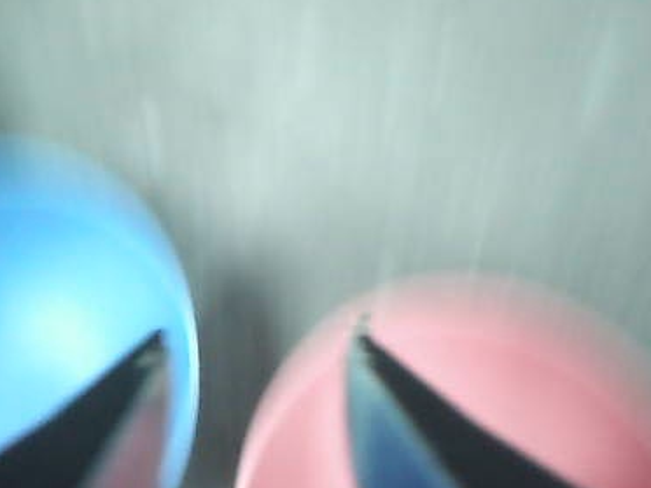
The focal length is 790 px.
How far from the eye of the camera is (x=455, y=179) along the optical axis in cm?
37.1

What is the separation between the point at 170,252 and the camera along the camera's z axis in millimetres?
346

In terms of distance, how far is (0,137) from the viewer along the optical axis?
35.6 centimetres

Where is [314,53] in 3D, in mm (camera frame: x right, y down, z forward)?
(-6, -96, 390)

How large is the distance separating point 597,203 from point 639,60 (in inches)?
3.41

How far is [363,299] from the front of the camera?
34.6 cm

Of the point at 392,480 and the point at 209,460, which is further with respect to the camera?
the point at 209,460

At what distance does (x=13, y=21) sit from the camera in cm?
38.0

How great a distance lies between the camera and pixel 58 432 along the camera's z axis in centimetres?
9.2

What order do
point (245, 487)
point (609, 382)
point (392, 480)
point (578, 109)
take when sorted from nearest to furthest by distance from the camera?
point (392, 480)
point (245, 487)
point (609, 382)
point (578, 109)

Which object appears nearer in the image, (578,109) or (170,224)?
(170,224)

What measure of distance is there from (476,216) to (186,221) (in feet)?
0.43

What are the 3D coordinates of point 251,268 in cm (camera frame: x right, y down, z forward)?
(-3.3, 1.1, 34.6)

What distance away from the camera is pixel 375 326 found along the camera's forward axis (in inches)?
11.10

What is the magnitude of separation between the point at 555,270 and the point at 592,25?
0.454ft

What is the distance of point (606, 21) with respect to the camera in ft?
1.35

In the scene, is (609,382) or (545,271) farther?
(545,271)

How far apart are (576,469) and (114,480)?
244mm

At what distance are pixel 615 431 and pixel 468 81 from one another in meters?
0.18

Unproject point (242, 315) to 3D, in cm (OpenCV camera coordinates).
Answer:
(-3.6, 3.1, 33.8)

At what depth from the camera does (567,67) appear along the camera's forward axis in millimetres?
400

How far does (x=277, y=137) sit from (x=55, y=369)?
0.14 metres

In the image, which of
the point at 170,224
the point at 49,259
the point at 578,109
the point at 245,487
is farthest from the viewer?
the point at 578,109
